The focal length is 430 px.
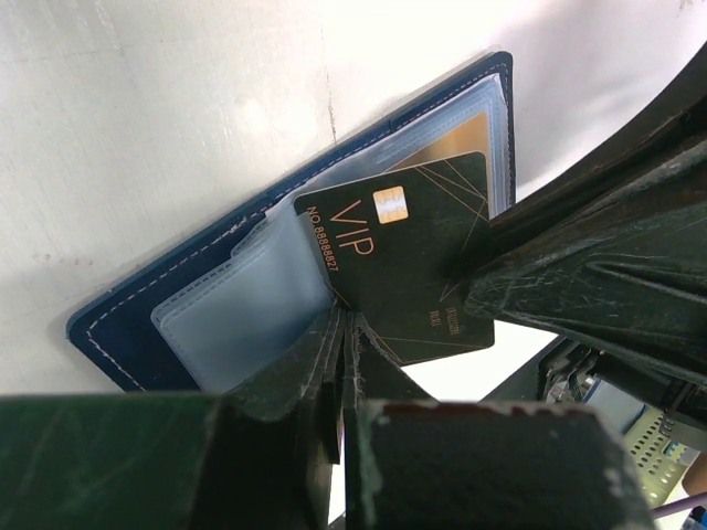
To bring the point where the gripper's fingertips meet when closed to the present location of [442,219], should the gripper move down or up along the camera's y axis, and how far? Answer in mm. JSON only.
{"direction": "up", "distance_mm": 29}

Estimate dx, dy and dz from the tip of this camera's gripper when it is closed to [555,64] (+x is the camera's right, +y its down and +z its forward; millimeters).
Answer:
(85, -96, 24)

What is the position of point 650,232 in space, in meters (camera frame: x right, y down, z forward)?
(0.072, -0.008, 0.105)

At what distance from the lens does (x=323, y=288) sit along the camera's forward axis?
0.450ft

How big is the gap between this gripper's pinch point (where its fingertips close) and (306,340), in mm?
41

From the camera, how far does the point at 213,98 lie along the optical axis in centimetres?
10.0

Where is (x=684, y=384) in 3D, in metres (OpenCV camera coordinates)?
(0.233, 0.086, 0.302)

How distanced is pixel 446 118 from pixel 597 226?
0.06 meters

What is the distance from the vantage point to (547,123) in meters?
0.19

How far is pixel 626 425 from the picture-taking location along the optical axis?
656mm

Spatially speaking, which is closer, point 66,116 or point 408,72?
point 66,116

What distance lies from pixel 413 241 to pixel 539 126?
0.316 feet

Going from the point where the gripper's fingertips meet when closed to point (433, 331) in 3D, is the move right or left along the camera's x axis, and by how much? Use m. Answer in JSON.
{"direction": "right", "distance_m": 0.032}

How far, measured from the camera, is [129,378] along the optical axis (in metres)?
0.11

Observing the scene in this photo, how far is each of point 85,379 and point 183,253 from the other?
0.134ft

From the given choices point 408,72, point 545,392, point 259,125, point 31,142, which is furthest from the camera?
point 545,392

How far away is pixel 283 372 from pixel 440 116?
9.6 centimetres

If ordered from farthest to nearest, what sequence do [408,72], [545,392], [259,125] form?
[545,392] → [408,72] → [259,125]

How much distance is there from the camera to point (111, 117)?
0.09 meters

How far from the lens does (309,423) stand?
0.207ft

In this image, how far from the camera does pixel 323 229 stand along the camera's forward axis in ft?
0.41

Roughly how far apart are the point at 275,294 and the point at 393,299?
40mm

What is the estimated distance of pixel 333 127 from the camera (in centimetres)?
12.3

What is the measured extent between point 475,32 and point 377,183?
2.57 inches

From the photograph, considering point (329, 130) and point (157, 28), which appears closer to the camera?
point (157, 28)

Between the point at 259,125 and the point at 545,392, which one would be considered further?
the point at 545,392

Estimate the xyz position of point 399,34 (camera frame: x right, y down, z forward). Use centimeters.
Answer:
(1.2, -6.5, 12.3)
